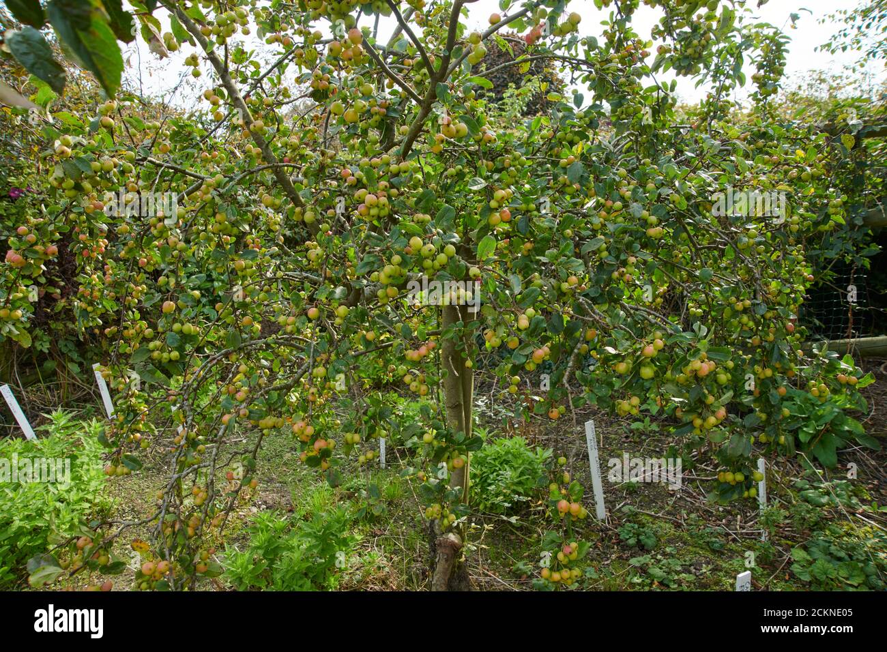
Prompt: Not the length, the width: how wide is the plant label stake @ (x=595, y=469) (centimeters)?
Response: 2.7 cm.

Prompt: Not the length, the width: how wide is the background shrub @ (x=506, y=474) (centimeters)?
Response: 29.3 cm.

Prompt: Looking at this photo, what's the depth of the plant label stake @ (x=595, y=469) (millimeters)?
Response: 2126 mm.

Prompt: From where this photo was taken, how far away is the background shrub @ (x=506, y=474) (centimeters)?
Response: 217.8 cm.

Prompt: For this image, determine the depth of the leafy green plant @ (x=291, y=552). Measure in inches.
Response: 68.2 in.

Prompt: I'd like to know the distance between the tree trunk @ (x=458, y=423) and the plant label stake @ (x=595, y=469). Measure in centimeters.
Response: 69.3 cm.

